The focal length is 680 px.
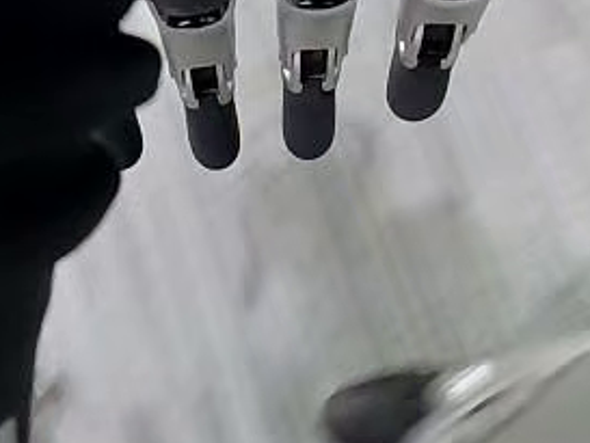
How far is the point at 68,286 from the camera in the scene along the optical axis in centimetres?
62.0

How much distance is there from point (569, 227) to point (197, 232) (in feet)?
1.06

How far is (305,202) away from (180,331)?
0.17m

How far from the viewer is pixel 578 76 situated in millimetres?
649

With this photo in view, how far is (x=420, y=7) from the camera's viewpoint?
0.17 metres

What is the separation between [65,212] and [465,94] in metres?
0.60

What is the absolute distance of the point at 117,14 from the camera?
64 millimetres

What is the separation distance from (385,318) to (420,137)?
16.7 centimetres

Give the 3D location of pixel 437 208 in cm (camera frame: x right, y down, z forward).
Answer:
(12.3, -1.2, 62.3)

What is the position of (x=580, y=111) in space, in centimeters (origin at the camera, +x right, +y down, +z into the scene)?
(24.9, -9.8, 64.2)

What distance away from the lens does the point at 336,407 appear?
586 mm

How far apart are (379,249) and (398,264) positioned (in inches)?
0.83

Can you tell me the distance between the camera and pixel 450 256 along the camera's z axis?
0.61 meters

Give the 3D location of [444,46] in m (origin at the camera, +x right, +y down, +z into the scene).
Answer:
(0.038, -0.045, 0.183)

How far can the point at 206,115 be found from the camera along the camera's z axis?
0.21 meters

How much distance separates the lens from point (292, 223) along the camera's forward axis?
2.042 ft

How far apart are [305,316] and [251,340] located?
0.173 feet

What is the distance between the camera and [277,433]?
0.59 m
